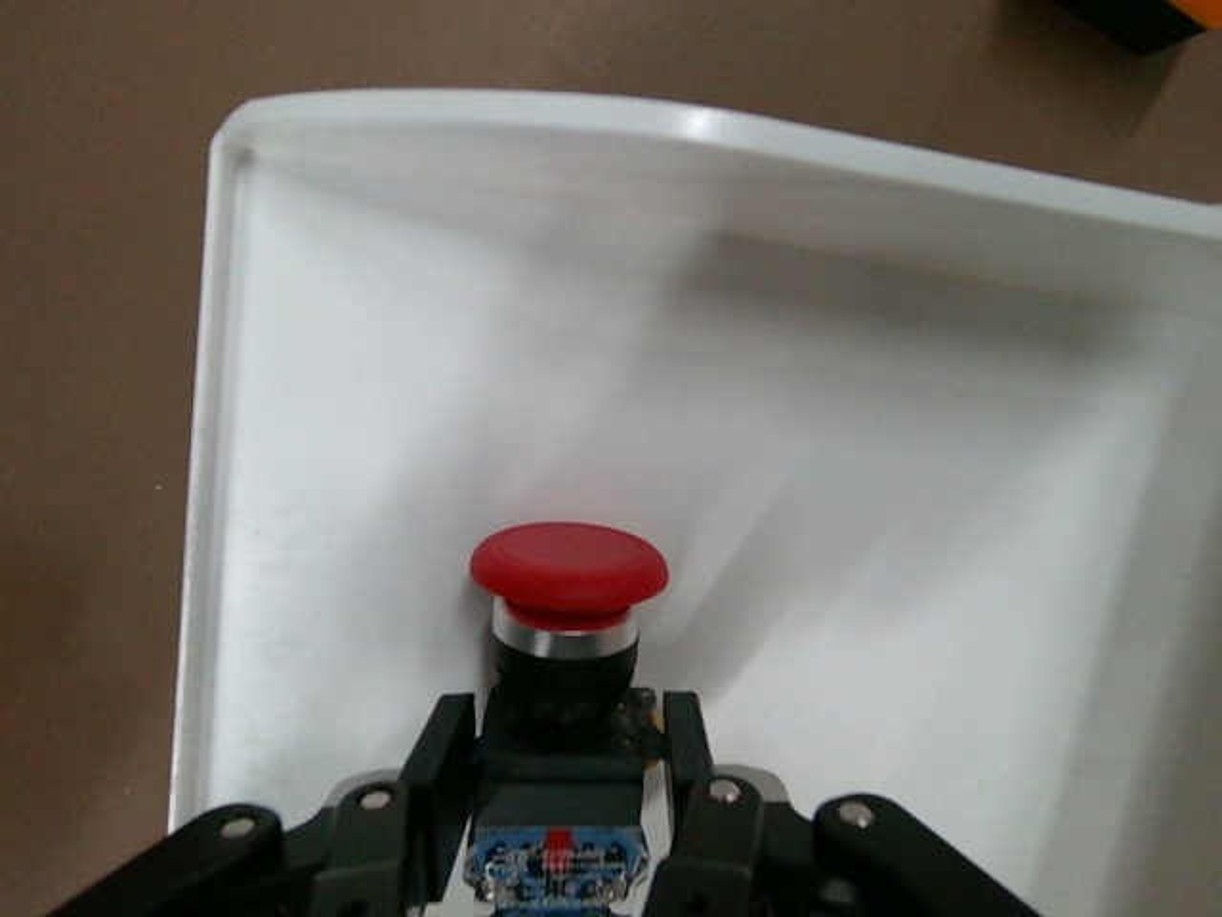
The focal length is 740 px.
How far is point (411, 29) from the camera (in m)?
0.274
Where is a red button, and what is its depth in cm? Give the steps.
Pixel: (566, 574)
Endpoints: (472, 575), (667, 575)
Apparent size = 667 - 472 = 195 px
Actual size ≈ 4.0 cm
Distance = focal length · actual size / apparent size = 740 · 4.0 / 195 = 15.2 cm
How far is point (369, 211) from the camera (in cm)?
14.8
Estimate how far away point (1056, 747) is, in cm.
19.8
